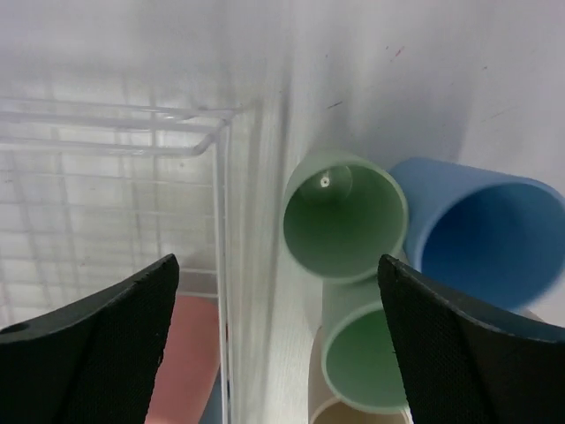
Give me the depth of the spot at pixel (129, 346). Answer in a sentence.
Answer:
The depth is 10 centimetres.
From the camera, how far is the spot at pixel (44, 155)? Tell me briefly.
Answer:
Roughly 30 centimetres.
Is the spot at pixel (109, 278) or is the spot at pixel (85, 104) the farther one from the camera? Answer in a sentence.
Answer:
The spot at pixel (109, 278) is further away.
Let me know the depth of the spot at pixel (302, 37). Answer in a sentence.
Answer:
I'd estimate 27 centimetres.
